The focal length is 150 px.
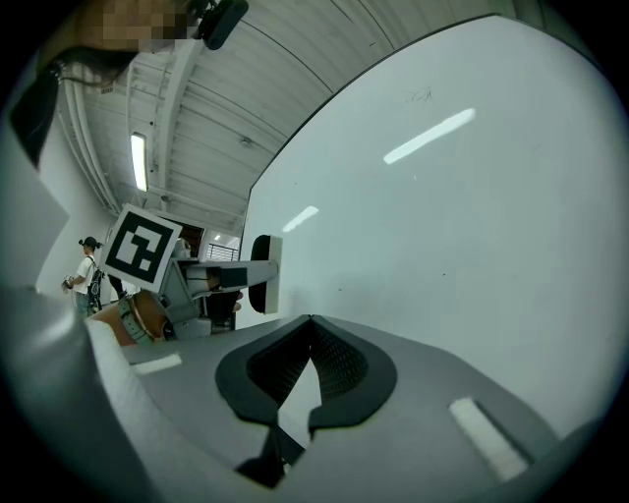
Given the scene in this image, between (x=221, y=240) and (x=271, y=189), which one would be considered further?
(x=221, y=240)

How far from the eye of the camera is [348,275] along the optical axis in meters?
0.190

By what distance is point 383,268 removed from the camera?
15.7cm

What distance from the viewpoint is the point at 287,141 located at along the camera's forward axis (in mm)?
445

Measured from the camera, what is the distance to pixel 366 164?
0.649 feet

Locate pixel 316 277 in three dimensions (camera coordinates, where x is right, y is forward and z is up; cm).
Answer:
(0.2, 23.1, -4.7)

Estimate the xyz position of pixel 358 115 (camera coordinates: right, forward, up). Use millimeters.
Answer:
(82, 224, 257)

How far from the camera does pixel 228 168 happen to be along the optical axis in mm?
1733

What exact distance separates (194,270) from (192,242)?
415.1 cm

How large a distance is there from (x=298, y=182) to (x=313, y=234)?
0.157 m

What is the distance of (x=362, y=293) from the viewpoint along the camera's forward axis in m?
0.171

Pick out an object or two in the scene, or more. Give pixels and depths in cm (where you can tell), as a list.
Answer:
- person (87, 265)
- eraser (261, 298): 18.9 cm
- whiteboard (443, 195): 11.9 cm

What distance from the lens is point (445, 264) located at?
0.365 ft

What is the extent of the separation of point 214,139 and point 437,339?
2.199 meters

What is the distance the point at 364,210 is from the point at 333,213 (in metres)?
0.054

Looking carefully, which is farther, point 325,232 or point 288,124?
point 288,124

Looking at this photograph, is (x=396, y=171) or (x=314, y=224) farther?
(x=314, y=224)

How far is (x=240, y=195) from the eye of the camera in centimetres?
230.6
